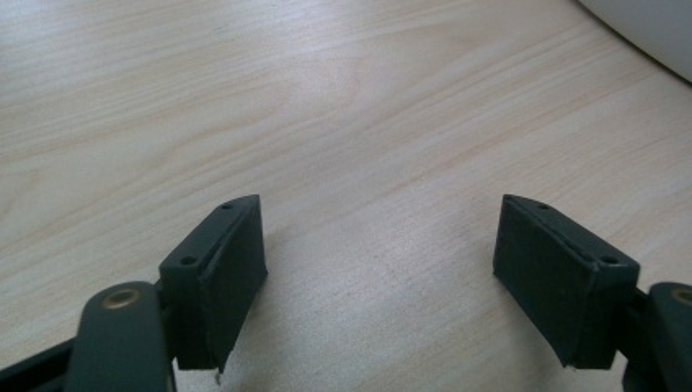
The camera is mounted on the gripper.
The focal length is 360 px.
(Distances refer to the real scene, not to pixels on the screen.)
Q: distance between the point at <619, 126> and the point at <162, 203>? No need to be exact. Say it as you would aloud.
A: seventeen centimetres
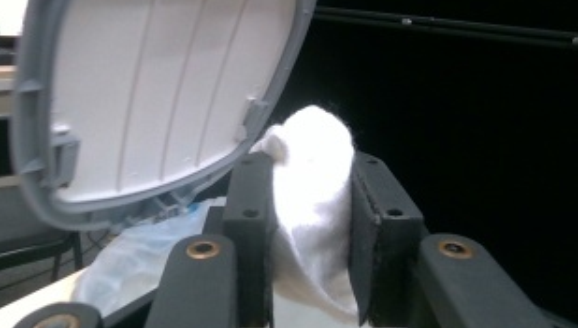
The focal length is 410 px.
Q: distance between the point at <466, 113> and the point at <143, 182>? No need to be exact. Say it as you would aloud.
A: one hundred four centimetres
